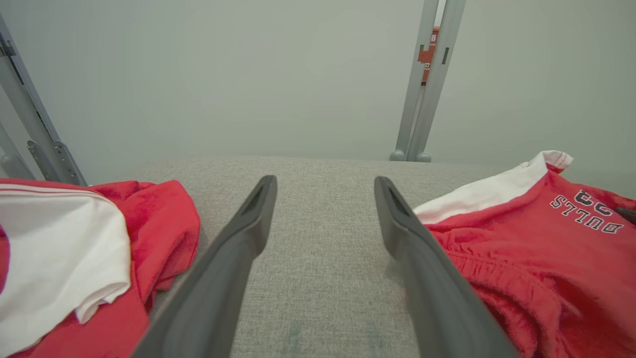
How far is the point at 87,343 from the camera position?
0.416ft

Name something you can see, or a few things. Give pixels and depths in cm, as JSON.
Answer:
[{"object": "plain pale grey wall", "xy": [248, 74], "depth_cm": 57.3}]

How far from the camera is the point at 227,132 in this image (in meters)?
0.652

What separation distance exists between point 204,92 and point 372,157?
1.534ft

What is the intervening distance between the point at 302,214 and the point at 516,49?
1.987 ft

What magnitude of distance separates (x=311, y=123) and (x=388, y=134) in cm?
20.4

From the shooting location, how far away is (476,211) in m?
0.202

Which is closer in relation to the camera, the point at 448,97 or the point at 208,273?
the point at 208,273

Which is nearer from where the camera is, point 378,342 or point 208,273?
point 208,273

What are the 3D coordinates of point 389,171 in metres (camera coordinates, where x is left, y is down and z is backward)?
(-0.097, 0.000, -0.329)

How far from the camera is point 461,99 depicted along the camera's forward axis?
1.883 feet

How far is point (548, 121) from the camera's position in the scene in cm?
58.6

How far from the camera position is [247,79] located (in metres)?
0.579

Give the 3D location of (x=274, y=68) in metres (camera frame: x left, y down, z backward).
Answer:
(0.102, -0.240, -0.565)

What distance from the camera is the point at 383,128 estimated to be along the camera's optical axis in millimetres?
630

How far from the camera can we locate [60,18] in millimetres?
514

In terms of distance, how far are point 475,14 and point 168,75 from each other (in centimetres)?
69.9

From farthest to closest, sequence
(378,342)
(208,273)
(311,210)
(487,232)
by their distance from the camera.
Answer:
(311,210) → (487,232) → (378,342) → (208,273)
